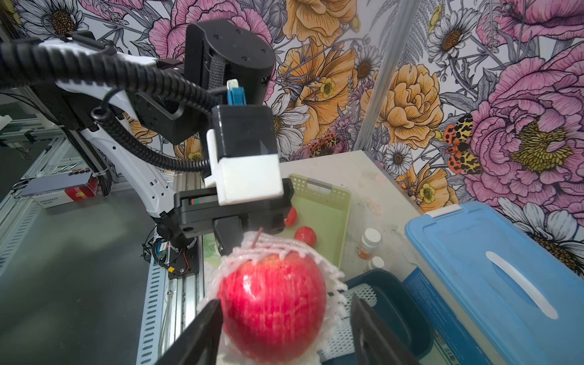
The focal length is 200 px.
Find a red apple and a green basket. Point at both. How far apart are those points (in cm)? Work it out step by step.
Red apple: pixel (305, 234), depth ≈ 54.7 cm
Green basket: pixel (321, 200), depth ≈ 68.5 cm
Difference in the image plane ≈ 10.3 cm
Depth difference = 68.5 − 54.7 = 13.8 cm
Distance = √(difference in the image plane² + depth difference²) = √(10.3² + 13.8²) = 17.2 cm
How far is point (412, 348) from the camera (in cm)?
42.3
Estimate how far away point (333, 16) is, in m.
0.602
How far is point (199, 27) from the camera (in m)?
0.176
